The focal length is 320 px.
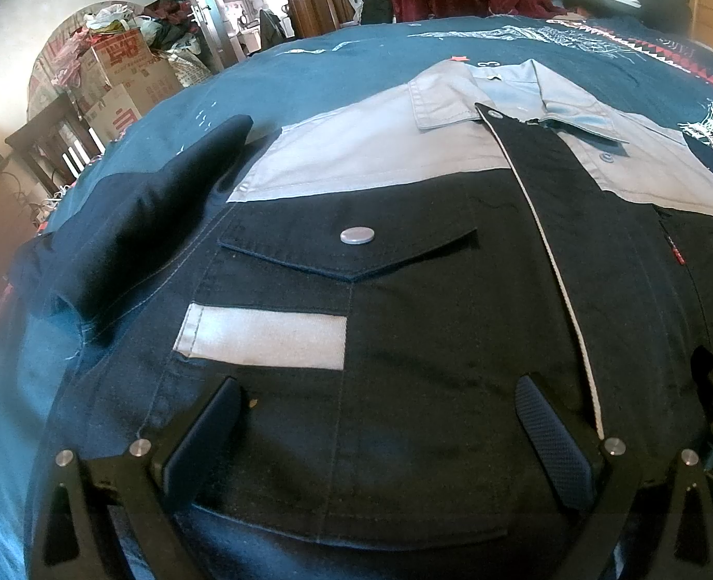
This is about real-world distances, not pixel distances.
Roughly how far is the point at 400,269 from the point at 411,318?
16 mm

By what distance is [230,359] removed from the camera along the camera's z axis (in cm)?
8.8

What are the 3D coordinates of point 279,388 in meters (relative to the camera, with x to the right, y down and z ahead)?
(-0.021, 0.027, 0.082)

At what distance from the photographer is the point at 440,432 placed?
69mm

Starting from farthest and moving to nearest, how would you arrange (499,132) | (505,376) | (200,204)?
(200,204) > (499,132) > (505,376)

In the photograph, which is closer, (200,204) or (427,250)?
(427,250)

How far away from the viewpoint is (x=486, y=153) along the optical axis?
4.08 inches

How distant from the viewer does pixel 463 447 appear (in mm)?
66

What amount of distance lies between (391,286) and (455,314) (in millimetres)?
20

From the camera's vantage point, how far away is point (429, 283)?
0.293ft

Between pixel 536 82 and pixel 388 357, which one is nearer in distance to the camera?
pixel 388 357

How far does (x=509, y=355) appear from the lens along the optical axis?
7.5 centimetres

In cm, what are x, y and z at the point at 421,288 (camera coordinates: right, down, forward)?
(1.8, -0.1, 8.9)

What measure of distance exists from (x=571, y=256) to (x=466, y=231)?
3.5 cm

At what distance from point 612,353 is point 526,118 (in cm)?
11.4

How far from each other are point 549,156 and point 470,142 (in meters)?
0.032

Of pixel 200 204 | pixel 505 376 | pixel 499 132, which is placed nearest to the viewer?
pixel 505 376

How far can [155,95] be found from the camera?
1105 mm

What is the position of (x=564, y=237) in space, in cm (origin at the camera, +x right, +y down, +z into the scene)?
(6.4, -1.7, 8.2)

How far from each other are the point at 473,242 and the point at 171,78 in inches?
76.47

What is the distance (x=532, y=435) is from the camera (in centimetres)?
6.3

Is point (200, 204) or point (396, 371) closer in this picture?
point (396, 371)

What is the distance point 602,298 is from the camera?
7.1 centimetres
